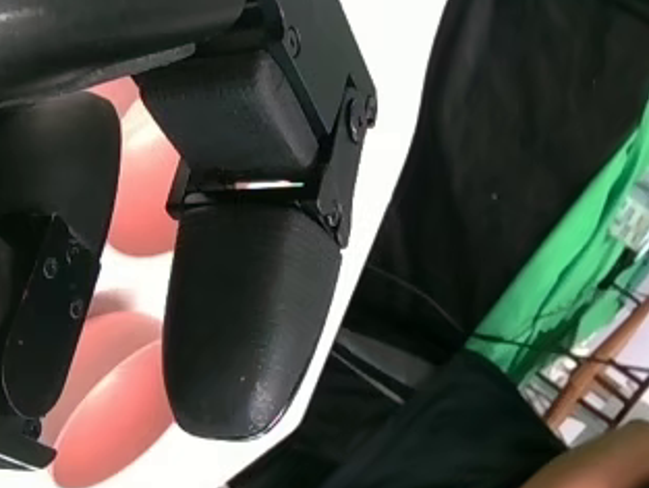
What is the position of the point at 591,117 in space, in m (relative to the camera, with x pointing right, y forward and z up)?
(0.304, 0.962, 0.145)

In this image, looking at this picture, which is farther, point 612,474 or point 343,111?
point 612,474

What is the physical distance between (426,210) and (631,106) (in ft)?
1.022

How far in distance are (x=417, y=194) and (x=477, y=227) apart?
95 mm

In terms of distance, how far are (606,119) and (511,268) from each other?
0.241 m

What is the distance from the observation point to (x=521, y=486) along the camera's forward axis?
3.482 ft

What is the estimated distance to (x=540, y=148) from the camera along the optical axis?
101.3cm

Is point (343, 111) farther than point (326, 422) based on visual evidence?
No

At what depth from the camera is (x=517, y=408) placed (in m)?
1.145

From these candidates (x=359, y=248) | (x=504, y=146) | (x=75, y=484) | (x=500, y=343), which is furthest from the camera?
(x=500, y=343)

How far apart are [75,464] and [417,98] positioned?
0.390 metres

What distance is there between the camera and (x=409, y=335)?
123.4 centimetres

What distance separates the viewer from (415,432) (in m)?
1.086

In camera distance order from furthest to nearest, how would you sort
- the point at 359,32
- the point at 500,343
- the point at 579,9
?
the point at 500,343 > the point at 579,9 > the point at 359,32

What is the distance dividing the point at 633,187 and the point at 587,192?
0.158 m

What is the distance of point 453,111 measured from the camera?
3.479 ft

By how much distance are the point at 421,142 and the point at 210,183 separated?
3.240 feet

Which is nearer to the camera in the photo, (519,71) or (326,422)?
(519,71)

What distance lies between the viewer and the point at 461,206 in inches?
43.73

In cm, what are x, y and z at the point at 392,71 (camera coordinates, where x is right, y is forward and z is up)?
(5.0, 62.0, 12.9)

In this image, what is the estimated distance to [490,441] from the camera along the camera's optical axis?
1089mm

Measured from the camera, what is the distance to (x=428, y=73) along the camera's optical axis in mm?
1058

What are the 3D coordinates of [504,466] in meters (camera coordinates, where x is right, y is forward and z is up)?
(0.228, 1.072, -0.283)
